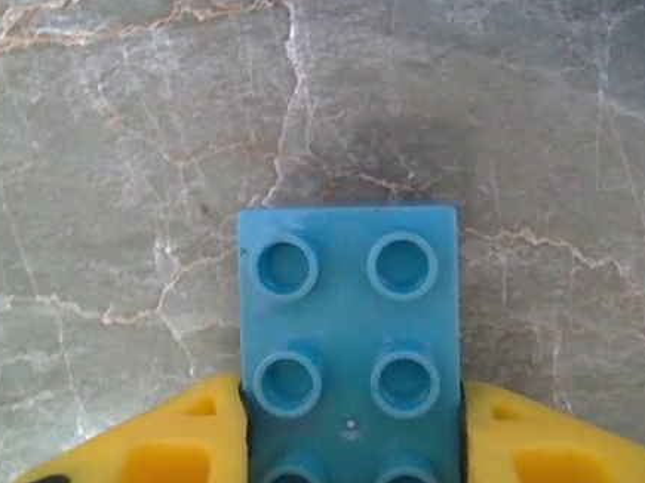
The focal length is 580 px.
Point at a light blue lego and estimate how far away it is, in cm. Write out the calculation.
Location: (350, 354)
Edge pixels: (244, 385), (458, 379)
Size in pixels = √((458 − 244)² + (385 − 379)²) = 214 px
Actual size ≈ 3.1 cm
Distance = focal length × actual size ÷ size in pixels = 580 × 3.1 ÷ 214 = 8.4 cm
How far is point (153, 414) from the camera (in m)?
0.077
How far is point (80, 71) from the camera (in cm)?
10.3
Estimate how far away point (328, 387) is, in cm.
8.2
